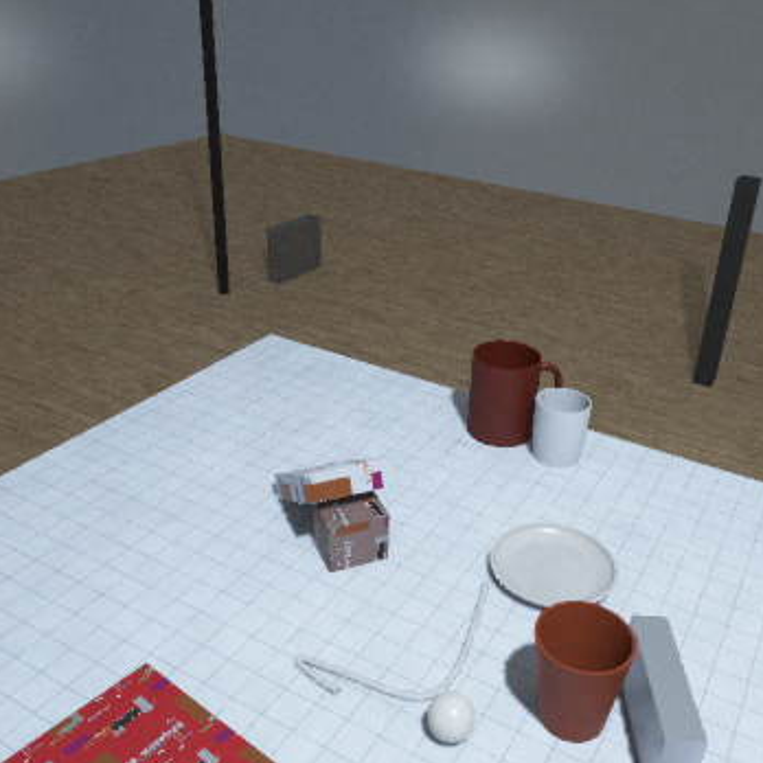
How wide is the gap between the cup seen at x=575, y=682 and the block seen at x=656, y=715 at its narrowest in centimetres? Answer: 1.2
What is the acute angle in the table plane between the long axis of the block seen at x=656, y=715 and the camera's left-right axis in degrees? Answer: 86
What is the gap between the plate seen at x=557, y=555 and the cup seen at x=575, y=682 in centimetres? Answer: 8.4
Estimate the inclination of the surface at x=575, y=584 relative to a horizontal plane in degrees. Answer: 0
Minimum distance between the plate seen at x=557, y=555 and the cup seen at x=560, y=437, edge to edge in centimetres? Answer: 13.6
